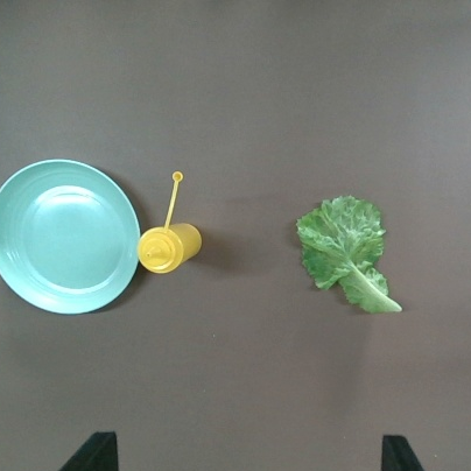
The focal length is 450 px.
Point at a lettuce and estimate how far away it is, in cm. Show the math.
Pixel: (342, 232)
Edge pixels: (333, 199), (356, 303)
Size in the image = √((356 − 333)² + (303 − 199)²) = 107 px
True size ≈ 13.9 cm
Depth = focal length × true size ÷ size in the image = 450 × 13.9 ÷ 107 = 58.5 cm
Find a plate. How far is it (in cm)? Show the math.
Pixel: (64, 233)
Edge pixels: (63, 160), (63, 313)
Size in the image = 313 − 160 = 153 px
True size ≈ 19.8 cm
Depth = focal length × true size ÷ size in the image = 450 × 19.8 ÷ 153 = 58.2 cm
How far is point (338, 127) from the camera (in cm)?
58.1
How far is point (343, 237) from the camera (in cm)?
58.7
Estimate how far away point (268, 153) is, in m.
0.59
